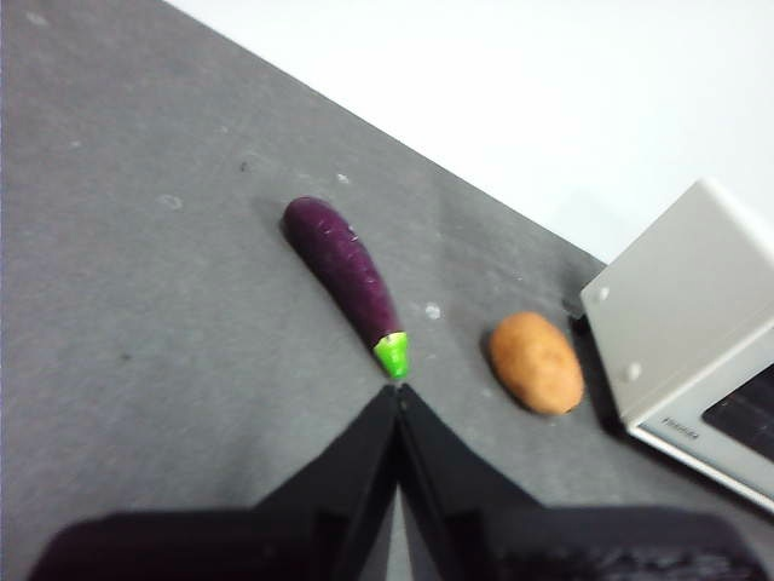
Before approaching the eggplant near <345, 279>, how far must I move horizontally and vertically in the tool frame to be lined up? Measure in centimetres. left 4 cm / down 6 cm
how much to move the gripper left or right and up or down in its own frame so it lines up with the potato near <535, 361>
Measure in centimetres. right 11 cm / down 13 cm
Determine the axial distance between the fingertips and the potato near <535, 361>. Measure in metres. approx. 0.28 m
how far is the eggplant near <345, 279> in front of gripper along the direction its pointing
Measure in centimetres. approx. 28 cm
